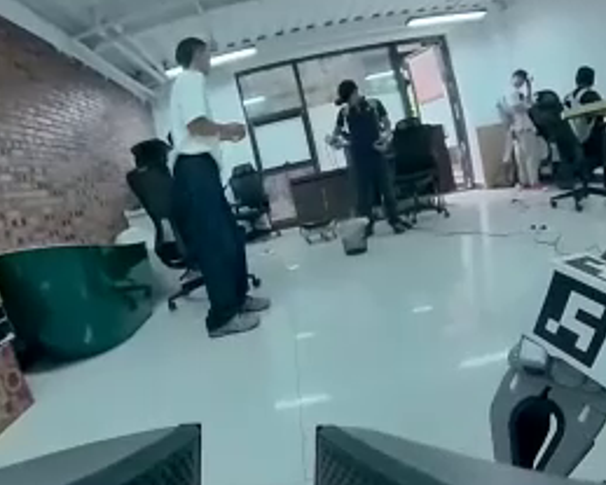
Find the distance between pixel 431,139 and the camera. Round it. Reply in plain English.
Pixel 431,139 has a depth from the camera of 13 feet.
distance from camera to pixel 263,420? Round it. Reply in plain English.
The depth of pixel 263,420 is 3 feet.
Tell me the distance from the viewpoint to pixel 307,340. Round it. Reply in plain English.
The distance between the lens and pixel 307,340 is 5 feet.
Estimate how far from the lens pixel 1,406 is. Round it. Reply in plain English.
Pixel 1,406 appears at a camera distance of 3 feet.
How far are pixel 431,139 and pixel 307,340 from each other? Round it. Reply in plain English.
Pixel 431,139 and pixel 307,340 are 11 feet apart.
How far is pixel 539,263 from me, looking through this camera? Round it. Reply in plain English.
Pixel 539,263 lies at roughly 6 feet from the camera.
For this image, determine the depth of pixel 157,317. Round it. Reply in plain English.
The photo places pixel 157,317 at a depth of 7 feet.
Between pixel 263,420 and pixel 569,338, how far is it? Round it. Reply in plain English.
Pixel 569,338 and pixel 263,420 sit about 3 feet from each other.
